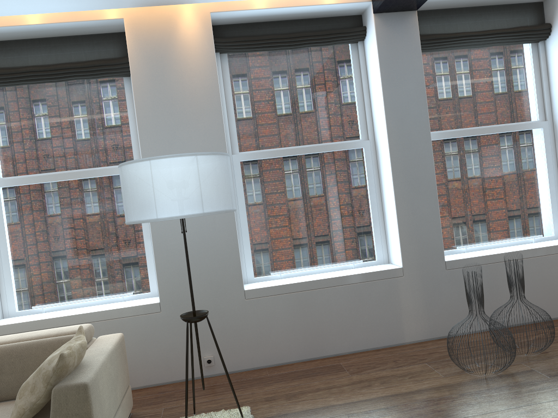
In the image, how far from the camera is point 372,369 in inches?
148

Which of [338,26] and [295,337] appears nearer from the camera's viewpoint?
[295,337]

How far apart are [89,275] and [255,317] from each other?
1.50 metres

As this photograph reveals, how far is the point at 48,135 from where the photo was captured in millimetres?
4186

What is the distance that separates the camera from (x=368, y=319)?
4.19 meters

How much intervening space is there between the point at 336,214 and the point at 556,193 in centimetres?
223

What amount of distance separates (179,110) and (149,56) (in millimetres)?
495

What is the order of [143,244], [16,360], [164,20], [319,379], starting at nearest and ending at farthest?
[16,360] < [319,379] < [164,20] < [143,244]

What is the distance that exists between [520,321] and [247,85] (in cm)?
309

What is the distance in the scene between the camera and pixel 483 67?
15.4 ft

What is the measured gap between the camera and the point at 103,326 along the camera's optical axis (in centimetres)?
390

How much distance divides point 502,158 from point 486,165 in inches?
7.2

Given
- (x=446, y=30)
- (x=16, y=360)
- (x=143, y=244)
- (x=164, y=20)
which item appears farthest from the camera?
(x=446, y=30)

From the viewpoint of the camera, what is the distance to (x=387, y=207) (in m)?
4.41

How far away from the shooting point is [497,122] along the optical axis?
15.5 ft

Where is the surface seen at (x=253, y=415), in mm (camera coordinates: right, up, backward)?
(-167, -1366, -3193)

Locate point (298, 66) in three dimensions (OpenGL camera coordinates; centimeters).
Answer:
(18, 132, -447)

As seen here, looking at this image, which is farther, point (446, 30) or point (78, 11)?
point (446, 30)

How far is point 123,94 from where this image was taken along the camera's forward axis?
427 centimetres

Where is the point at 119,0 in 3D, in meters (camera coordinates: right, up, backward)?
(-1.18, 1.54, -3.57)

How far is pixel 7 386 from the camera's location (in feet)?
9.58

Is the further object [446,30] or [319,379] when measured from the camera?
[446,30]

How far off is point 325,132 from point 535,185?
216 centimetres
